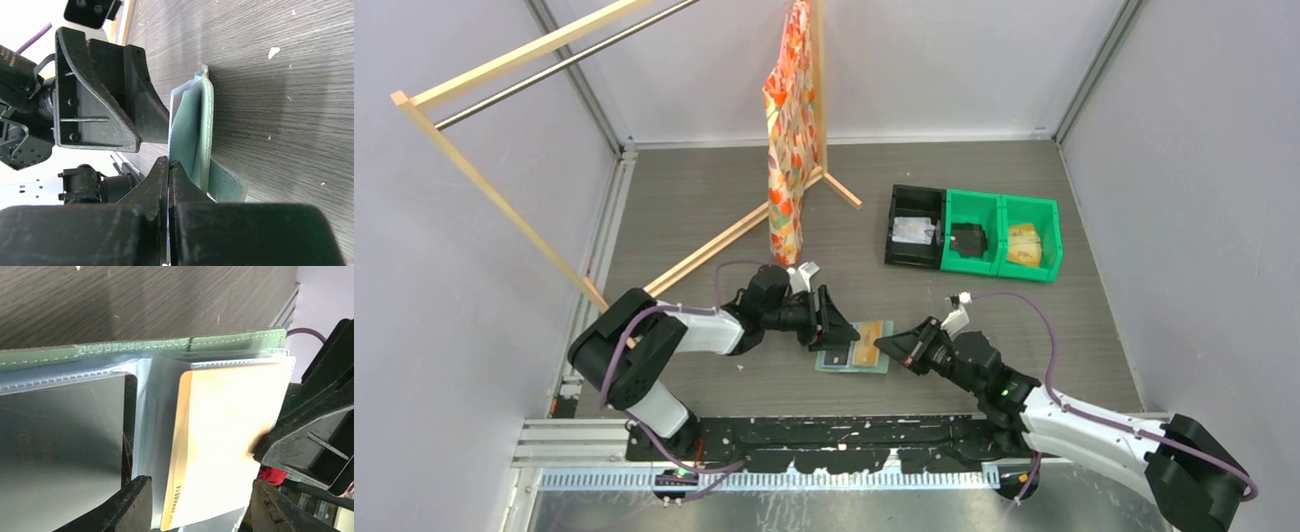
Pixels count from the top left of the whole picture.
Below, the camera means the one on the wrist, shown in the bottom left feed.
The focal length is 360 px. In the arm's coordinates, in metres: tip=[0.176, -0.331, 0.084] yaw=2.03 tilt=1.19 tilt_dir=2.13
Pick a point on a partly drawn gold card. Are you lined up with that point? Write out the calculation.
Partly drawn gold card: at (220, 446)
Where the gripper would land if it went straight down: (164, 470)
Offset right in the picture: about 0.023 m
Offset up in the picture: about 0.000 m
Picture right, in the arm's axes = (cos(yaw), sin(yaw)) = (cos(2.03), sin(2.03)) = (-0.443, 0.896)
Picture up, in the arm's axes = (-sin(yaw), cos(yaw)) = (-0.896, -0.443)
Move = offset right * picture right + offset up * picture up = 0.023 * (-0.443, 0.896) + 0.000 * (-0.896, -0.443) = (-0.010, 0.021) m
Target = tip + move = (0.176, -0.331) + (-0.010, 0.021) = (0.166, -0.310) m
Distance to move = sqrt((-0.010)^2 + 0.021^2) = 0.023 m
Lined up (within 0.02 m)? 0.023 >= 0.02, so no
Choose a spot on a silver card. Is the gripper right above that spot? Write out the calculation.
Silver card: at (44, 462)
Where the gripper would land if it went straight down: (164, 470)
Offset right in the picture: about -0.037 m
Offset up in the picture: about 0.036 m
Picture right, in the arm's axes = (cos(yaw), sin(yaw)) = (cos(2.03), sin(2.03)) = (-0.443, 0.896)
Picture up, in the arm's axes = (-sin(yaw), cos(yaw)) = (-0.896, -0.443)
Move = offset right * picture right + offset up * picture up = -0.037 * (-0.443, 0.896) + 0.036 * (-0.896, -0.443) = (-0.016, -0.049) m
Target = tip + move = (0.176, -0.331) + (-0.016, -0.049) = (0.160, -0.380) m
Distance to move = sqrt((-0.016)^2 + (-0.049)^2) = 0.052 m
Lined up (within 0.02 m)? 0.052 >= 0.02, so no
